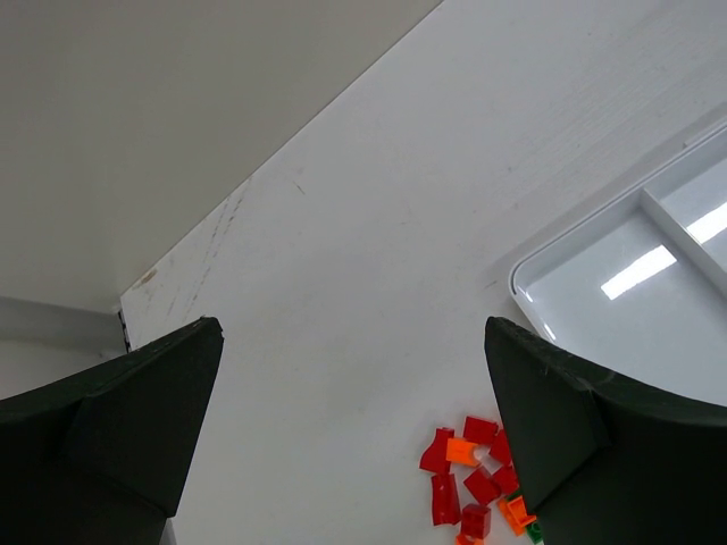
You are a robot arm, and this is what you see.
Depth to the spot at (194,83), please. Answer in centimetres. 39
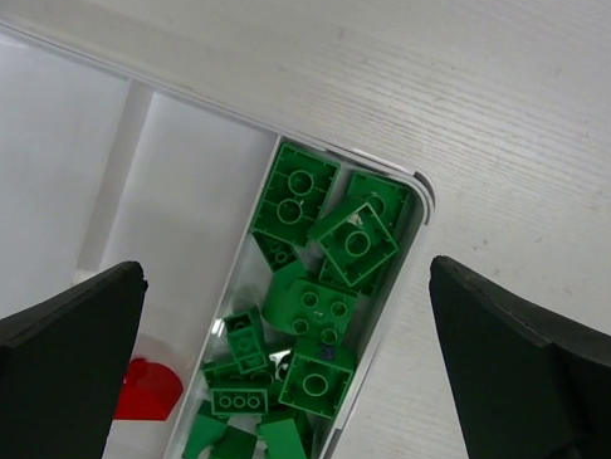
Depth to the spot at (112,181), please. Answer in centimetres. 29
